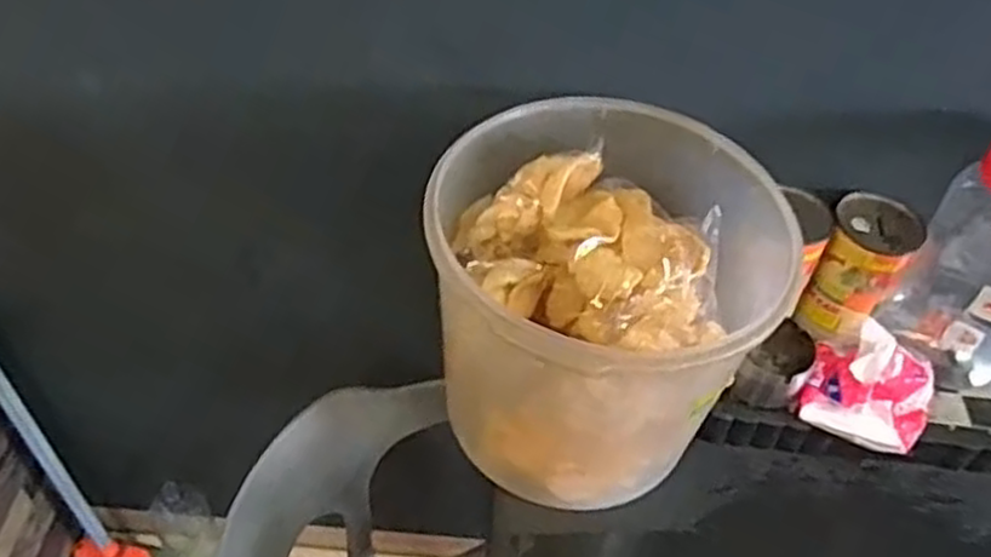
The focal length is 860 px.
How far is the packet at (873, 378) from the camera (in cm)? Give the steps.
Edges: (815, 354), (927, 424)
Physical span ≈ 12.6 cm
Span in pixels = √((927 − 815)² + (424 − 354)²) = 132 px
Distance from the camera = focal length × physical span ÷ span in pixels = 860 × 12.6 ÷ 132 = 82.1 cm
